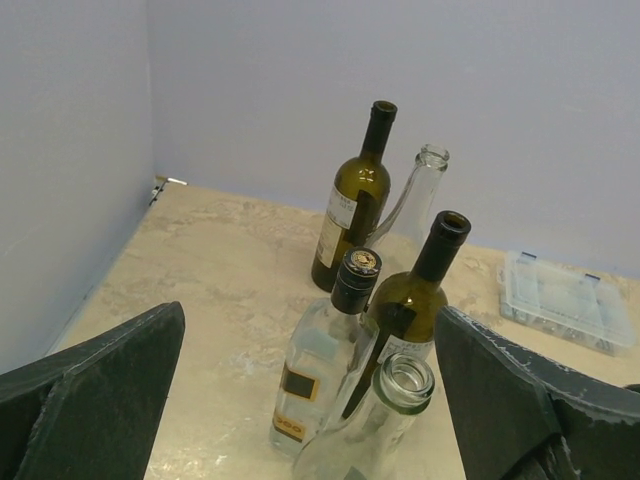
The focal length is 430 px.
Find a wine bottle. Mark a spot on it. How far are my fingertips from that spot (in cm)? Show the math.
Where the fingertips would meet: pixel (307, 313), depth ≈ 14.8 cm
Wine bottle: pixel (360, 184), depth ≈ 54.6 cm
Ahead = object depth - fingertip depth = 54.6 - 14.8 = 39.8 cm
Right of the fingertips ≈ 4.7 cm
Down from the fingertips ≈ -9.7 cm
Distance = sqrt(ahead^2 + right^2 + down^2) = sqrt(39.8^2 + 4.7^2 + (-9.7)^2) = 41.2 cm
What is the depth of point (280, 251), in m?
0.710
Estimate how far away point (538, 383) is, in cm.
8.0
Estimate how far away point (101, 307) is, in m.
0.563
